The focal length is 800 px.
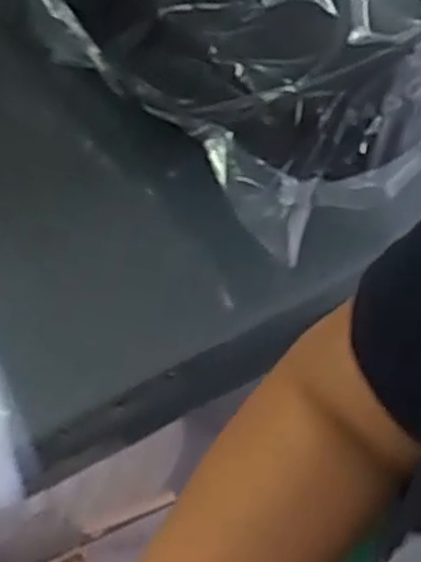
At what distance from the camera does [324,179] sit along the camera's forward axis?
54.0 centimetres

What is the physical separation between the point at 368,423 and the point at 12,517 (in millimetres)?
341

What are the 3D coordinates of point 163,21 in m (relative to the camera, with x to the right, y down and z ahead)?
(-0.037, -0.203, 0.610)

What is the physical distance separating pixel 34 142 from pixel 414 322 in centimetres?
78.4

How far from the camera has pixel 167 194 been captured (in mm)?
757

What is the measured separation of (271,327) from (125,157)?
0.264 meters

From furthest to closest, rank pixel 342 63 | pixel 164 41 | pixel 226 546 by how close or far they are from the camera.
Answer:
pixel 164 41
pixel 342 63
pixel 226 546

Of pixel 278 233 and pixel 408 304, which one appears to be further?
pixel 278 233

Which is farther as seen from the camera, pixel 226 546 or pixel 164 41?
pixel 164 41

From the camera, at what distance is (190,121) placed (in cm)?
59.0

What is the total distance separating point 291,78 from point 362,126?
5.9 centimetres

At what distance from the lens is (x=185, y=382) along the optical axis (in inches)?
25.47

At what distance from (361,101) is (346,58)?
0.109ft

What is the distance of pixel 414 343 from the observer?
404 millimetres

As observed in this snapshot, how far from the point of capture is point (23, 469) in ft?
1.975

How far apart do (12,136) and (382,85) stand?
2.176 ft

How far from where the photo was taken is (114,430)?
2.078ft

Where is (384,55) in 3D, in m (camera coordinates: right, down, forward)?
(0.115, -0.149, 0.526)

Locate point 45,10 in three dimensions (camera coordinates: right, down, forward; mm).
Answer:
(-158, -260, 743)

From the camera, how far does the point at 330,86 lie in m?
0.527

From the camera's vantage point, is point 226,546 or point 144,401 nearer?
point 226,546

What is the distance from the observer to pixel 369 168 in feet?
1.780

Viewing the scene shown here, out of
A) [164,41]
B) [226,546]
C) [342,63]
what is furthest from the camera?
[164,41]
